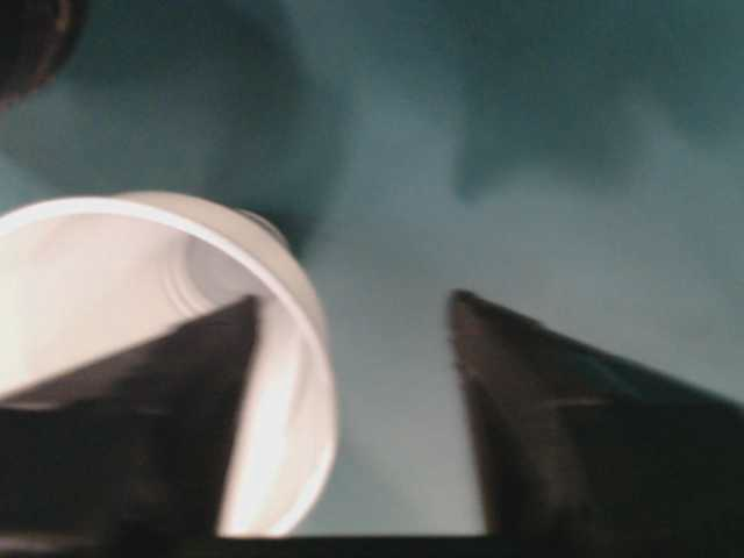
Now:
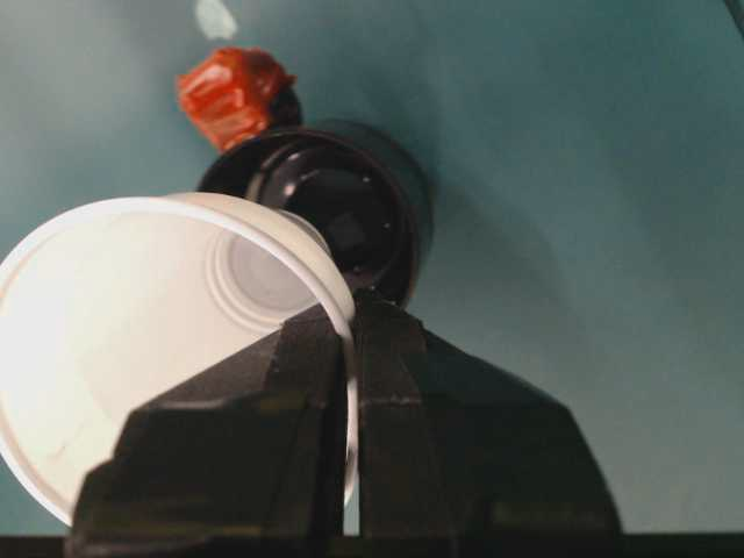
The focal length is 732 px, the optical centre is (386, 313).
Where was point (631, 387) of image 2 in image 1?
[441, 182]
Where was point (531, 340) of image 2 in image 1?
[285, 131]
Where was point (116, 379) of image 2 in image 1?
out of view
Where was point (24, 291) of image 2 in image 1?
out of view
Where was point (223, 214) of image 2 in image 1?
moved
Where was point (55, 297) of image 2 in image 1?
out of view
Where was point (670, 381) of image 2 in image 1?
[494, 165]
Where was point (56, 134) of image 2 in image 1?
out of view
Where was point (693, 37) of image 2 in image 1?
out of view
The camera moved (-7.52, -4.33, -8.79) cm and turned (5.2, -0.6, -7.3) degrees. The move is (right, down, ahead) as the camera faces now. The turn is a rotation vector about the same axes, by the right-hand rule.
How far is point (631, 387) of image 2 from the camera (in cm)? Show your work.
In image 1: (441, 182)
Lens distortion: small
Without the rotation = (441, 182) rotated by (-5.2, 0.6, 7.3) degrees = (460, 258)
Parallax in x = 460 - 631 = -171 px
Pixels from centre = 460 - 386 = 74 px
Depth = (focal length * move right - pixels from centre * move ahead) / parallax = (732 * (-7.52) - 74 * (-8.79)) / (-171) = (-5504.64 - (-650.46)) / (-171) = -4854.18 / (-171) = 28.4 cm
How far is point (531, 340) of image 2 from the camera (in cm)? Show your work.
In image 1: (285, 131)
Lens distortion: small
Without the rotation = (285, 131) rotated by (-5.2, 0.6, 7.3) degrees = (314, 190)
Parallax in x = 314 - 531 = -217 px
Pixels from centre = 314 - 386 = -72 px
Depth = (focal length * move right - pixels from centre * move ahead) / parallax = (732 * (-7.52) - (-72) * (-8.79)) / (-217) = (-5504.64 - 632.88) / (-217) = -6137.52 / (-217) = 28.3 cm
